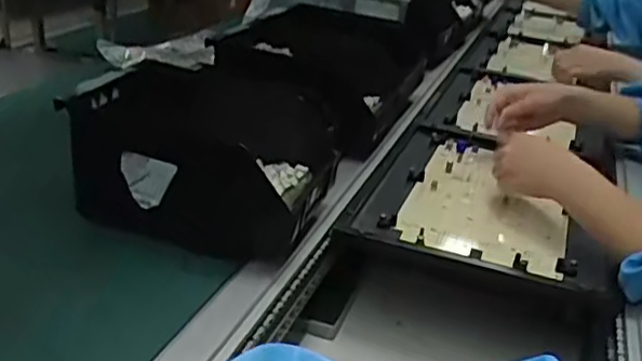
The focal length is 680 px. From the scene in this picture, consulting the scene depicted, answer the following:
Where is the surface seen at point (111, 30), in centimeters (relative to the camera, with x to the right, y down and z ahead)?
(-76.1, -54.5, 248.9)

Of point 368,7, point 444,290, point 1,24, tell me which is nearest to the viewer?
point 444,290

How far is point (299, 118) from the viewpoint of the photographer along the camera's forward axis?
2.215ft

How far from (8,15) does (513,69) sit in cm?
212.7

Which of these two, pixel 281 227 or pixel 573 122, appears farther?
pixel 573 122

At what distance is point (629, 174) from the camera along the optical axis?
90.8 cm

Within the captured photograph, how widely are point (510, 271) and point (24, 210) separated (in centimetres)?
43.1

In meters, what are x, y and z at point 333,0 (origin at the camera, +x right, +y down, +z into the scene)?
(0.021, -0.308, 1.170)

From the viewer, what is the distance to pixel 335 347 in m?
0.688

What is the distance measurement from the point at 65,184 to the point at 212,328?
203 millimetres

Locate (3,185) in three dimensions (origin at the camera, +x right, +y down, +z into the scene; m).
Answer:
(-0.270, 0.004, 0.582)

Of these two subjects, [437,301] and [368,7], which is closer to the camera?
[437,301]

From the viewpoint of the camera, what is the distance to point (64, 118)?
0.589m

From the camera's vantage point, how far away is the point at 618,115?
93.8 centimetres

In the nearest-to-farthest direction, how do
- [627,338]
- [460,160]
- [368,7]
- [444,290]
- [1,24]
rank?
[627,338], [444,290], [460,160], [368,7], [1,24]

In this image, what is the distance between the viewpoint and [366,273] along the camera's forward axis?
2.319 ft

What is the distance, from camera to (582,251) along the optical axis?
2.259ft

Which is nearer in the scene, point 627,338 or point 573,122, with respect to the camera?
point 627,338

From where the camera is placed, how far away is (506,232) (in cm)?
73.9

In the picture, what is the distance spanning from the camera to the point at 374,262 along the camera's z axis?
2.253 feet

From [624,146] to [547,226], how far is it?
206mm

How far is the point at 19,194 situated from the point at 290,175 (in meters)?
0.248

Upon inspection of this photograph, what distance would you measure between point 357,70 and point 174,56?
275mm
